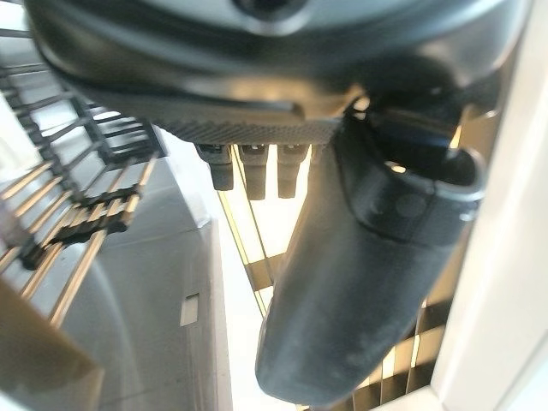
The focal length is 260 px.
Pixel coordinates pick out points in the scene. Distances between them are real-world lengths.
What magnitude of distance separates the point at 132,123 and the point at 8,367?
32.0cm

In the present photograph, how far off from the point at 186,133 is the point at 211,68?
33 mm

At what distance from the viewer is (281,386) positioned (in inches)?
3.15

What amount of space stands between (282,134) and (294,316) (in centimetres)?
5.0

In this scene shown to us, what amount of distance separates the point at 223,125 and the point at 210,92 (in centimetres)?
1.9

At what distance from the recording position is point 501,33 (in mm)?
41

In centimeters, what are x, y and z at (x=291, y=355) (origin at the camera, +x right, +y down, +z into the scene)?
(0.2, 3.8, 7.1)

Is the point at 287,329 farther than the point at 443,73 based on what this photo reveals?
Yes

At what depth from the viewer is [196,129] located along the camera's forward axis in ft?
0.235

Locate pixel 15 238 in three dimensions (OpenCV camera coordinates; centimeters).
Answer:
(-19.4, 1.5, 18.4)

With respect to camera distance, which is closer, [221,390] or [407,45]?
[407,45]

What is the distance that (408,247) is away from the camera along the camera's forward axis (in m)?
0.049

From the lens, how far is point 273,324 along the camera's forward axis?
0.236 feet

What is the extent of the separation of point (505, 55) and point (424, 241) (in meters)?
0.037

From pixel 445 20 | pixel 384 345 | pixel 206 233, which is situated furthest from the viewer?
pixel 206 233

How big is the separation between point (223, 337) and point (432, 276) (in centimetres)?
29.3

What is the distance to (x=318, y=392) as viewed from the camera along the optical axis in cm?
7.5

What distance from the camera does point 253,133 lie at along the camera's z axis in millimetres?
75

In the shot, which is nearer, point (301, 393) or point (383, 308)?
point (383, 308)

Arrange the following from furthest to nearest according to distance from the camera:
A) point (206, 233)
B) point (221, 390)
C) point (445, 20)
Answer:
point (206, 233) > point (221, 390) > point (445, 20)

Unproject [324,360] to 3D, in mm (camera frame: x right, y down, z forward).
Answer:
(10, 37, 67)

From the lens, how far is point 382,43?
0.042m

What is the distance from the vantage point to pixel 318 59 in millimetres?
44
